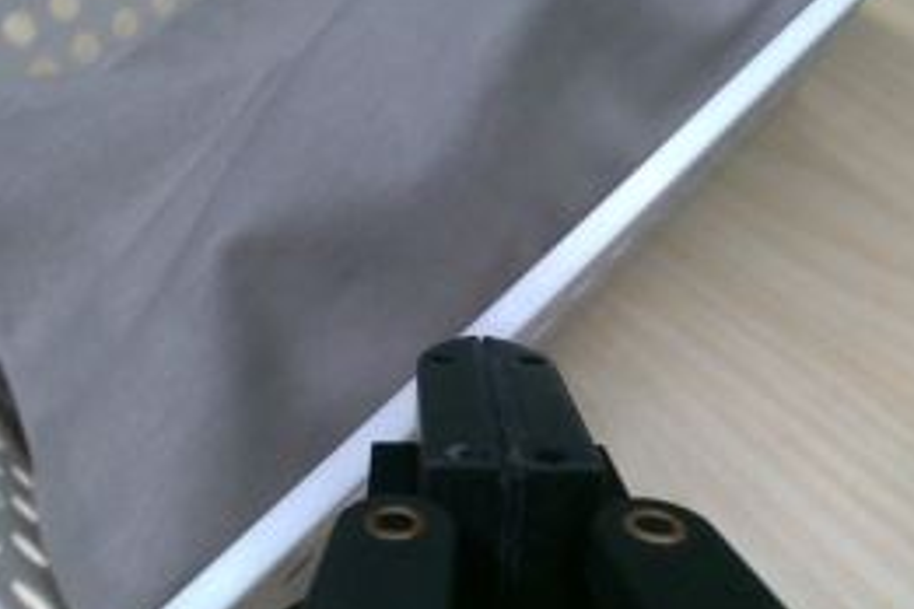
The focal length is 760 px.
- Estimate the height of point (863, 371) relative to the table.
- 0.000 metres.
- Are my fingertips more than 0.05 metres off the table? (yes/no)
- Yes.
